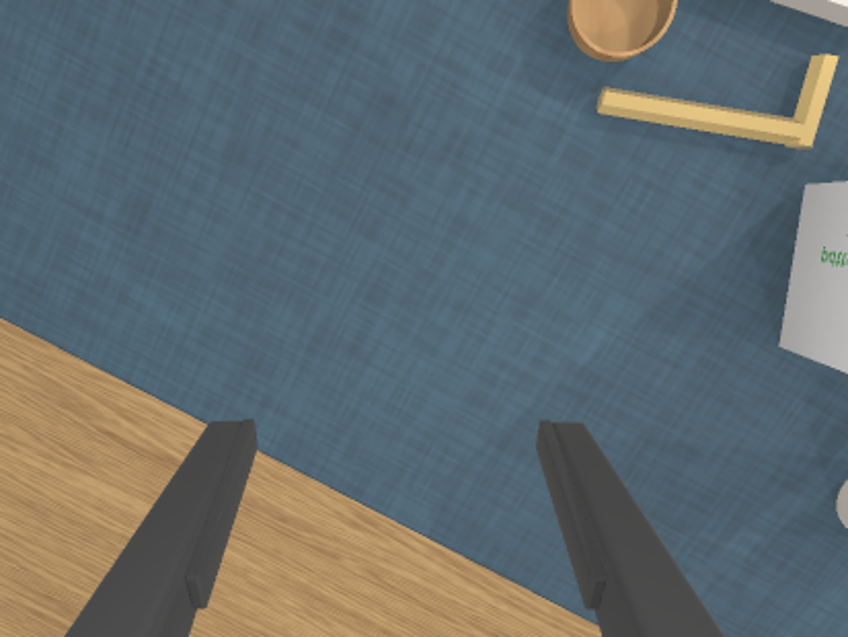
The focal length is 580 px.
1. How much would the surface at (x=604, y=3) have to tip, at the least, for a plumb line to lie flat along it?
90 deg.
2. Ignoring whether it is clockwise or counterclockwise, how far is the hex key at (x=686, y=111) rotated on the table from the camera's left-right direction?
10 deg.
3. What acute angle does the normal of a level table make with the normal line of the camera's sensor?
10 deg.
